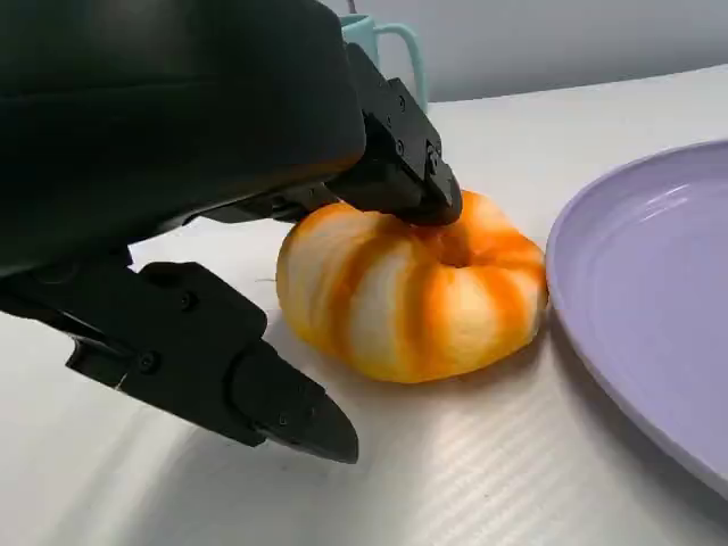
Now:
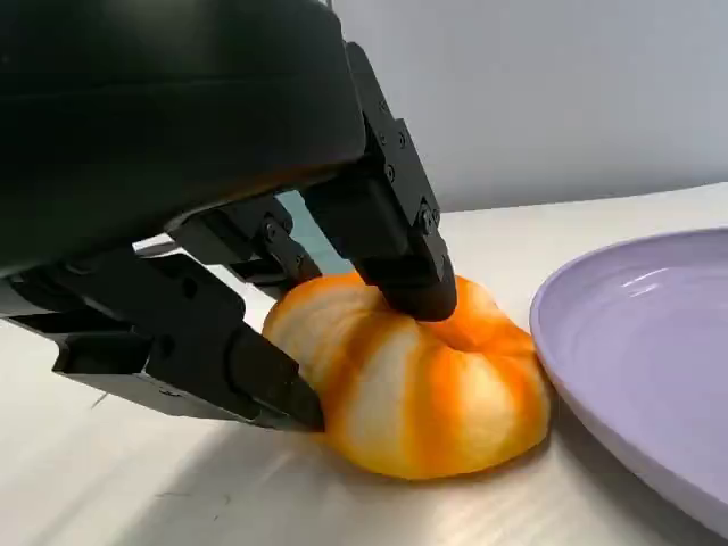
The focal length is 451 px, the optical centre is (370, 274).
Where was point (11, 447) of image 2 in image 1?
[66, 400]
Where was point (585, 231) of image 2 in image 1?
[613, 131]
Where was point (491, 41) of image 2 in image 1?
out of view
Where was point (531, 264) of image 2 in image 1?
[556, 176]
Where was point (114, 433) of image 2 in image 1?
hidden
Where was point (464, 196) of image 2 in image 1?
[479, 82]
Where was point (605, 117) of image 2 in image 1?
out of view
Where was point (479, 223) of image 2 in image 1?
[497, 119]
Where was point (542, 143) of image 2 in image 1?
[569, 17]
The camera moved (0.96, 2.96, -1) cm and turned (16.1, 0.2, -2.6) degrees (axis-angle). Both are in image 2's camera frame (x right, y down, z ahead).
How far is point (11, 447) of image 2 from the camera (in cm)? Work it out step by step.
Match in image 1: (66, 400)
Lens distortion: small
Without the rotation = (66, 400) rotated by (-16.1, -0.2, 2.6) degrees = (16, 536)
Disparity in y = 536 - 447 = 89 px
Pixels from centre = 536 - 274 = 262 px
Depth = (focal length · move down - pixels from centre · move ahead) / disparity = (451 · 2.96 - 262 · (-1)) / 89 = (1334.96 - (-262)) / 89 = 1596.96 / 89 = 17.9 cm
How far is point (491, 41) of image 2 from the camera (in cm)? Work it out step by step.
Match in image 1: out of view, so can't triangulate
Depth ≈ 41.4 cm
